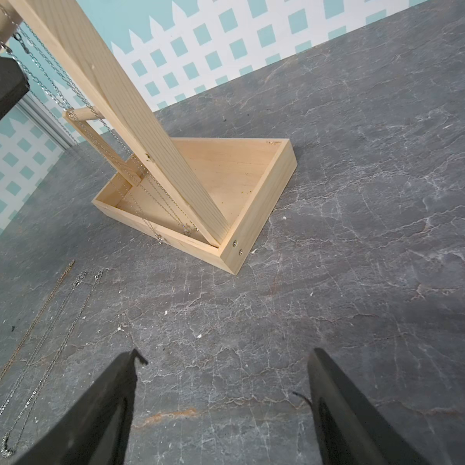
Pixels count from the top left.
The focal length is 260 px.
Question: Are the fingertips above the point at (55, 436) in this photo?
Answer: Yes.

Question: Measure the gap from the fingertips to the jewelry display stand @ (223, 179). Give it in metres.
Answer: Approximately 0.293 metres.

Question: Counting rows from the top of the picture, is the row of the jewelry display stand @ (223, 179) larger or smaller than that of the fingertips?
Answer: Smaller.

